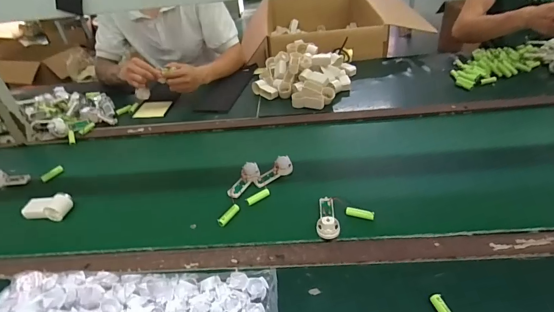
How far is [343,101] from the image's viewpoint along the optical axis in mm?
986

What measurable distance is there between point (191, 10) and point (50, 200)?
794mm

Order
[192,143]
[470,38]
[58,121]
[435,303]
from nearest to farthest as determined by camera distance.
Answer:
1. [435,303]
2. [192,143]
3. [58,121]
4. [470,38]

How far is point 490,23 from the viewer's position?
43.15 inches

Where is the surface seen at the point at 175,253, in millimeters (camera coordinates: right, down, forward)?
(-179, 171, 595)

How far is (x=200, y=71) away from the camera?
1.048m

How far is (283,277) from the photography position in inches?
19.83

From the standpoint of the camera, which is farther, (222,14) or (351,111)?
(222,14)

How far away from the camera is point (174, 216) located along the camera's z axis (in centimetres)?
78.0

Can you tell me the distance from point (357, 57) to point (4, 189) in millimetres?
1141

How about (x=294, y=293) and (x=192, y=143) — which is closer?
(x=294, y=293)

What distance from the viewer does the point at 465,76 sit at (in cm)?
101.0

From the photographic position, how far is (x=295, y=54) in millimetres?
1073

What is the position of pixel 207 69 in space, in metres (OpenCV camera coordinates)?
(-0.221, -0.274, 1.076)

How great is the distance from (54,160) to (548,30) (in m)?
1.385

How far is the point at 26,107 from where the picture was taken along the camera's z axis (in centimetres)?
104.3

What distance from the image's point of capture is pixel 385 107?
0.930m

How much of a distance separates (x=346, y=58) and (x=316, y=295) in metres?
0.898

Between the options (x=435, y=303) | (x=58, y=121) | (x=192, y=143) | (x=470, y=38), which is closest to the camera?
(x=435, y=303)

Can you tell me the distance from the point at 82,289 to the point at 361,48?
1.127 m

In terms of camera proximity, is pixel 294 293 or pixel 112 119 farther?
pixel 112 119

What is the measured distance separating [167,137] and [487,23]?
42.31 inches

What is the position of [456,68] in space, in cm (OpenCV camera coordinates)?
(57.4, -27.8, 107.9)
